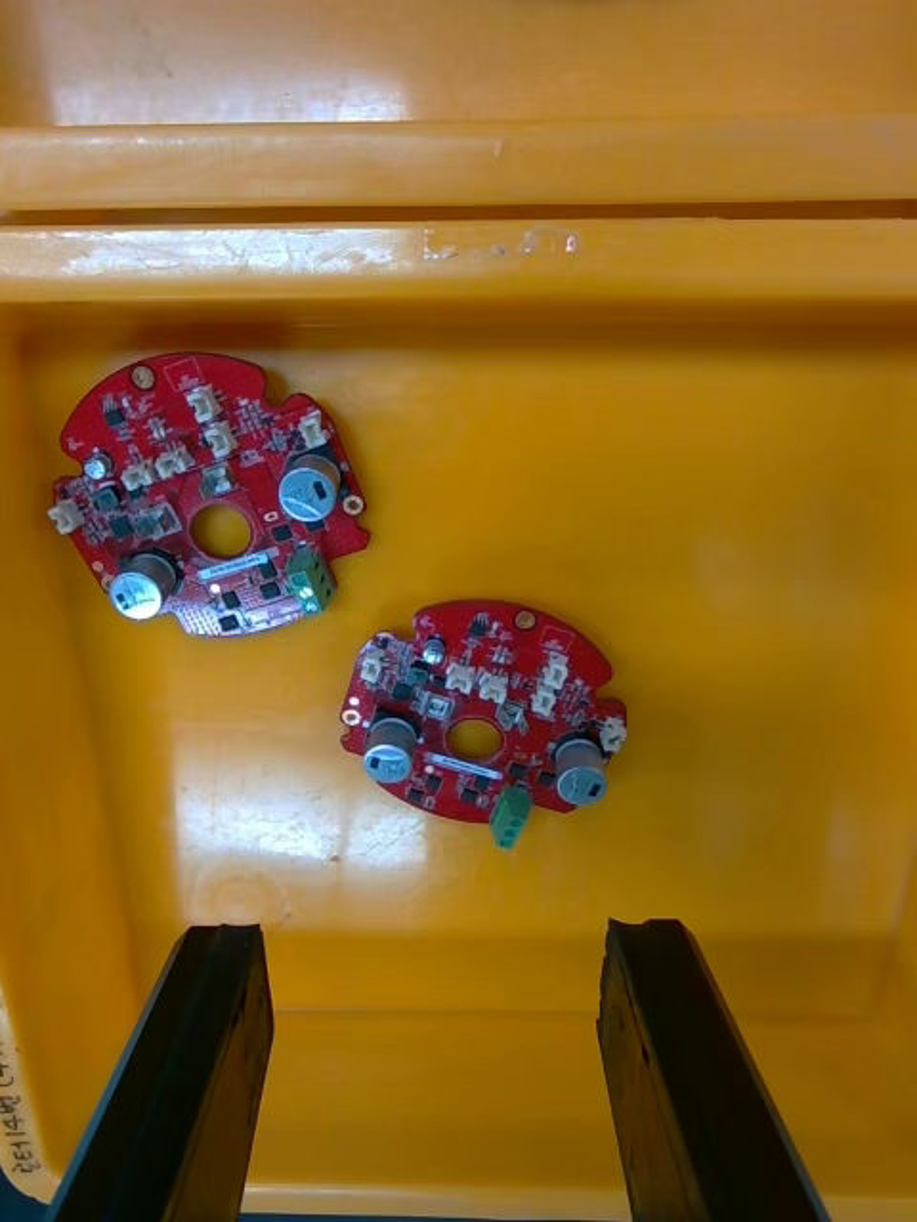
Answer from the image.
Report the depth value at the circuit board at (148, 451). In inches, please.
8.7 inches

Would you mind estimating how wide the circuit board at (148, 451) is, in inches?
3.4 inches

